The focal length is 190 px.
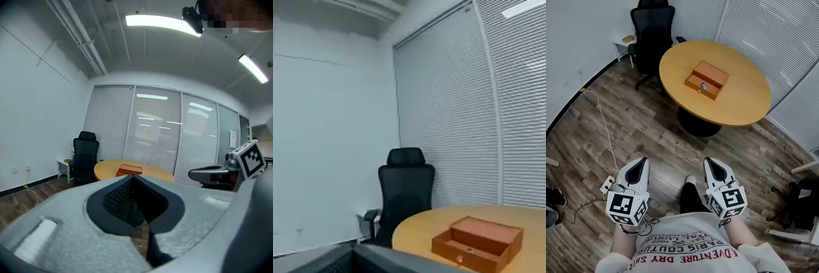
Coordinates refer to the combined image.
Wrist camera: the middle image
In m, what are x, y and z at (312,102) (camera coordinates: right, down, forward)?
(-1.010, -0.387, 1.859)

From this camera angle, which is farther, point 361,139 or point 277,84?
point 361,139

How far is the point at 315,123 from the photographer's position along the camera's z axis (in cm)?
185.6

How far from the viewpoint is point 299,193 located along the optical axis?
1660mm

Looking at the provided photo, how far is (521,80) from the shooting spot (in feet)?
4.336

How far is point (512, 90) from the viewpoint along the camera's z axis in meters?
1.373

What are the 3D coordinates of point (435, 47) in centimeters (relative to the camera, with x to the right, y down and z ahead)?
(27.5, -88.0, 188.5)

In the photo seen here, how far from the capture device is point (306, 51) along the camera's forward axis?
6.102 ft

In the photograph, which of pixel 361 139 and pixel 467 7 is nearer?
pixel 467 7

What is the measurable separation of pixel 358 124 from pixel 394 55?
0.978 meters

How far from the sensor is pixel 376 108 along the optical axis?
2374 mm

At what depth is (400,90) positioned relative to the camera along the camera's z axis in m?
2.256

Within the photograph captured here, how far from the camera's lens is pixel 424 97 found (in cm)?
199.6

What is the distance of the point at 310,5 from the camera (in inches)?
76.29

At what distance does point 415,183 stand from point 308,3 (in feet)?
8.084

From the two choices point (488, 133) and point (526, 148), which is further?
point (488, 133)

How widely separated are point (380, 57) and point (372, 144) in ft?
3.893

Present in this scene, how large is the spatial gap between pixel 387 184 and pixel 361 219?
2.350 feet

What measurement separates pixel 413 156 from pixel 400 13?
174.1cm

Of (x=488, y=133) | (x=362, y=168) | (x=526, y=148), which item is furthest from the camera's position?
(x=362, y=168)

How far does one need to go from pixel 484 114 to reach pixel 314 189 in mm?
1749

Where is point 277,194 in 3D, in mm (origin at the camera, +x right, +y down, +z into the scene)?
(-1263, 568, 1511)

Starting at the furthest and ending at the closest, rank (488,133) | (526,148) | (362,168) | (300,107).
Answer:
(362,168) > (300,107) > (488,133) > (526,148)
